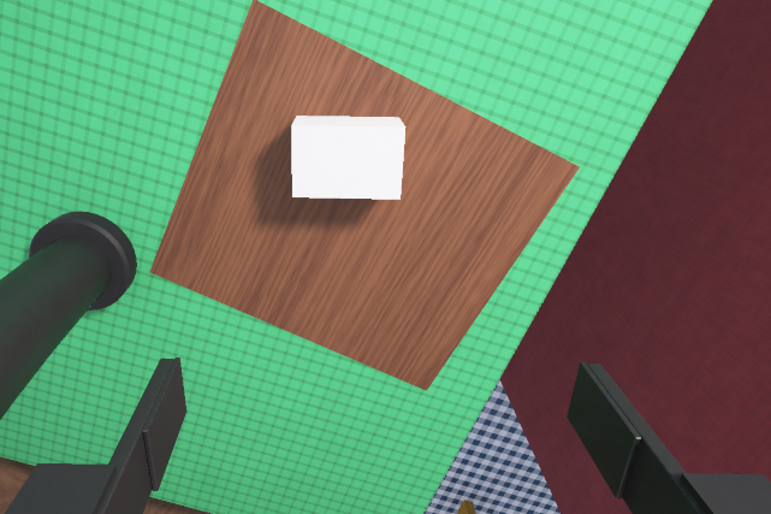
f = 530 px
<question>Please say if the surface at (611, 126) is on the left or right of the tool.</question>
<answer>right</answer>
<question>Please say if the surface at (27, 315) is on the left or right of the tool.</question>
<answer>left</answer>
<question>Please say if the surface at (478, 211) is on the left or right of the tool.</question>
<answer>right</answer>
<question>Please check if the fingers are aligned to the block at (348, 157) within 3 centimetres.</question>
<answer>Yes</answer>
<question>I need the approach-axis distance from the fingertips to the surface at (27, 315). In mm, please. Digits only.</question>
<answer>194</answer>
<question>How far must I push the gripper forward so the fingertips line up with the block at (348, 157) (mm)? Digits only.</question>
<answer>292</answer>
